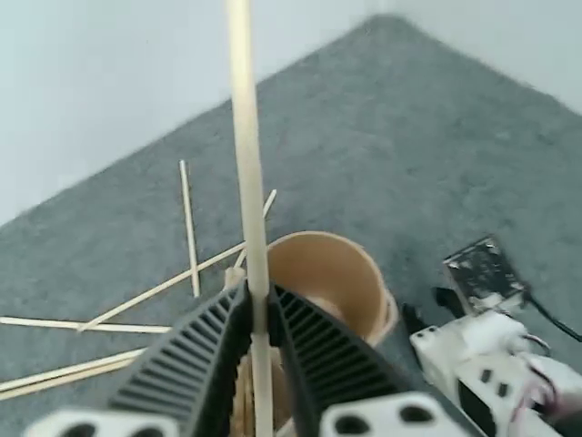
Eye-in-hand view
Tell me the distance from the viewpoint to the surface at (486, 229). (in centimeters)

49.4 centimeters.

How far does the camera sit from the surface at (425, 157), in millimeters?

547 millimeters.

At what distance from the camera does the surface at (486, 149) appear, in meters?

0.555 meters.

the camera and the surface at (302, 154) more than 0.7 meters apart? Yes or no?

No.

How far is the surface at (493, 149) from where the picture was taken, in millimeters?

555 millimeters.

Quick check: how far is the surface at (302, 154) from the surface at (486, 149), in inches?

9.8 inches.

